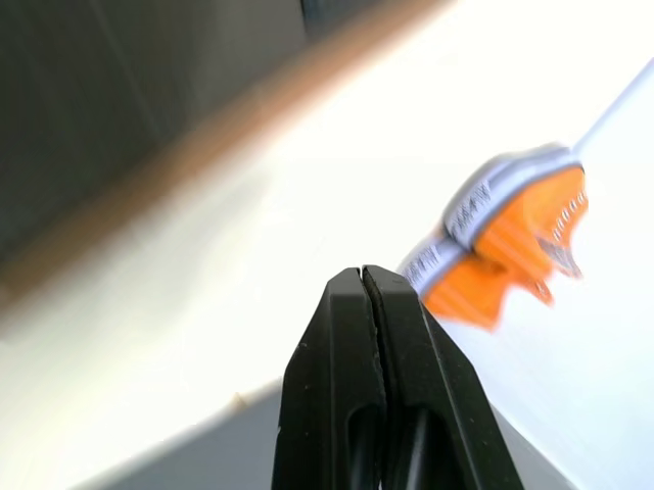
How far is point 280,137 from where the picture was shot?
5.40 inches

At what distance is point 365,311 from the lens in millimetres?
73

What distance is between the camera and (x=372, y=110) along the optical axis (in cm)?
16.6

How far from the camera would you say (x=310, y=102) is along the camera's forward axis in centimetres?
13.8

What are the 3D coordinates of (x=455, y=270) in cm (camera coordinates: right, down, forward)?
(10.5, 2.0, 32.1)

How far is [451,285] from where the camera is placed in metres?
0.323

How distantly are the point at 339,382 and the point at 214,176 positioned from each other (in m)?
0.091

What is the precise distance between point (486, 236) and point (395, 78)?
0.171 meters

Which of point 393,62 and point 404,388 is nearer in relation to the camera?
point 404,388

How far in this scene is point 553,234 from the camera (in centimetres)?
35.5

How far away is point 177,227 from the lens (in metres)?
0.134

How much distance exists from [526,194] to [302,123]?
22.0 centimetres

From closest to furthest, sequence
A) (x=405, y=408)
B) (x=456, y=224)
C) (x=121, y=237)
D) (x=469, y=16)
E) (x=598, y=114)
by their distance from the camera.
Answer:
(x=405, y=408) → (x=121, y=237) → (x=469, y=16) → (x=456, y=224) → (x=598, y=114)

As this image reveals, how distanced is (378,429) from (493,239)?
10.31 inches

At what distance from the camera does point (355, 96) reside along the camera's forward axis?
151 mm

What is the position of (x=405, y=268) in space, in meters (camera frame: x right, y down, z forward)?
(0.069, 0.021, 0.342)

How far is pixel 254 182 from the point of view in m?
0.144

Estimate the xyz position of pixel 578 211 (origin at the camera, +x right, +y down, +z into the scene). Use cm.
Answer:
(24.8, -3.2, 38.7)

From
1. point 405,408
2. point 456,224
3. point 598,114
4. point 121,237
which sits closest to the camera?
point 405,408

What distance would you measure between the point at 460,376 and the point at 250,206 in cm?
10.9

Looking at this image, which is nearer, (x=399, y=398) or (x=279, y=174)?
(x=399, y=398)

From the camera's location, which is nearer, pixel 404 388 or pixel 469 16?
pixel 404 388
